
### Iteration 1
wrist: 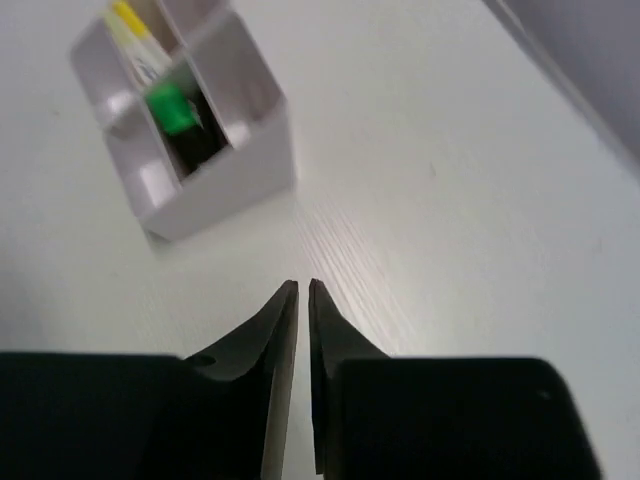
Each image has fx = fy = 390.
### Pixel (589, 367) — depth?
About 34.7 cm

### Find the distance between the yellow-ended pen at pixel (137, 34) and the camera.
About 34.2 cm

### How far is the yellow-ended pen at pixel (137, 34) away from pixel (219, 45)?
About 9.6 cm


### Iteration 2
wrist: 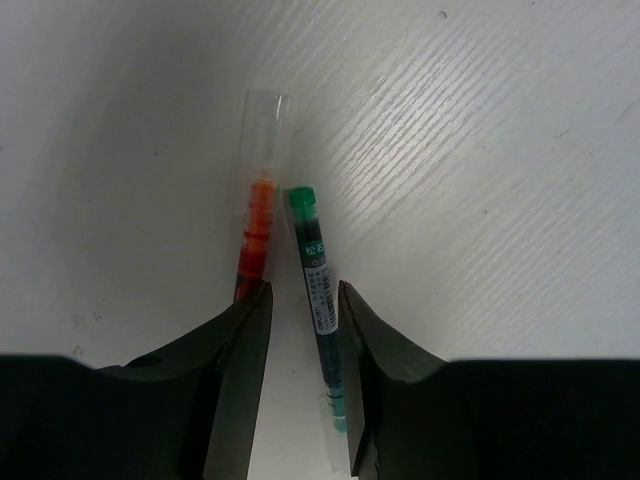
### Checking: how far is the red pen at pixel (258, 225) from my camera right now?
About 14.3 cm

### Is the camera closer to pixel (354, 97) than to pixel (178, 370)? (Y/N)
N

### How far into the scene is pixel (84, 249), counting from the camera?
About 14.9 cm

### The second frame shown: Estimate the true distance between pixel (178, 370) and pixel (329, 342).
About 10.1 cm

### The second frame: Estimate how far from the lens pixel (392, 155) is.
About 14.3 cm

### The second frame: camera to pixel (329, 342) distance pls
About 16.1 cm

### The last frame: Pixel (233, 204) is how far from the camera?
About 14.6 cm

